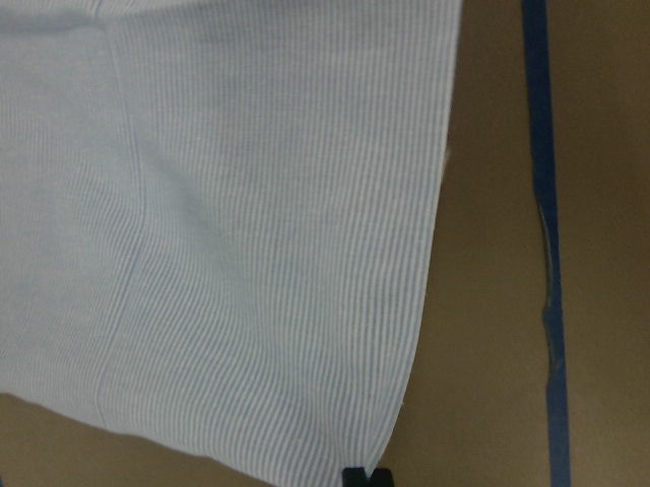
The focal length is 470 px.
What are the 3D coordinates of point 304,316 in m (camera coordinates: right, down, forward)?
(-0.010, 0.034, 0.214)

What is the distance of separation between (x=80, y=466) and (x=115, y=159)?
202 millimetres

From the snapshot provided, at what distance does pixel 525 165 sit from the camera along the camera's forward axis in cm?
21.4

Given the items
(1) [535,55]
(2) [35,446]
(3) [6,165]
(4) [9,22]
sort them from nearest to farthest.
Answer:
(1) [535,55], (4) [9,22], (3) [6,165], (2) [35,446]

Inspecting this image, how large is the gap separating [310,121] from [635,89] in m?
0.140

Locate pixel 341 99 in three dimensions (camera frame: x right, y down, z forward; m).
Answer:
(0.007, -0.066, 0.217)

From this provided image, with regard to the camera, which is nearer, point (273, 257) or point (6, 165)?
point (273, 257)

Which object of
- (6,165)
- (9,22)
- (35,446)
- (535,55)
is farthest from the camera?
(35,446)

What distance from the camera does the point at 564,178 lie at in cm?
21.2

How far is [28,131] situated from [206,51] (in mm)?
123

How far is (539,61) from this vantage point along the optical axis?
20.3 cm

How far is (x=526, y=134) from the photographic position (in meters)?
0.211

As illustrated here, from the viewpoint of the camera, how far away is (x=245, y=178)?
9.03 inches

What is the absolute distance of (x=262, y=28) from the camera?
0.221 m

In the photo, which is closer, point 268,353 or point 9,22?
point 268,353

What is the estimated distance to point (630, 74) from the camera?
0.197 meters

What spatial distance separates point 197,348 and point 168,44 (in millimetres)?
154

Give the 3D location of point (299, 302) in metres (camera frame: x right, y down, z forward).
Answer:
(-0.013, 0.028, 0.216)

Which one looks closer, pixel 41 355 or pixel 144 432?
pixel 144 432

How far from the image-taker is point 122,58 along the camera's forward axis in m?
0.239

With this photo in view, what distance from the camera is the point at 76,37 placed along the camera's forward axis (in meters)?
0.243

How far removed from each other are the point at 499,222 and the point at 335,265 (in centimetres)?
8.1

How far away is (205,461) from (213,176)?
17.4 centimetres
